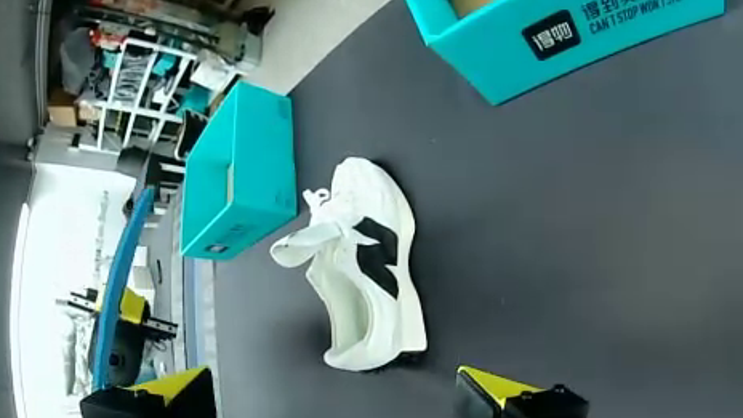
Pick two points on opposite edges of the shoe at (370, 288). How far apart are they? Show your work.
Real span ≈ 24.0 cm
Opposite edges: (320, 190), (403, 353)
Span in the image = √((403 - 320)² + (353 - 190)²) = 183 px
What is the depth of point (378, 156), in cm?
49.3
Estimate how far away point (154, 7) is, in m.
2.293
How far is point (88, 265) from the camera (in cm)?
341.4
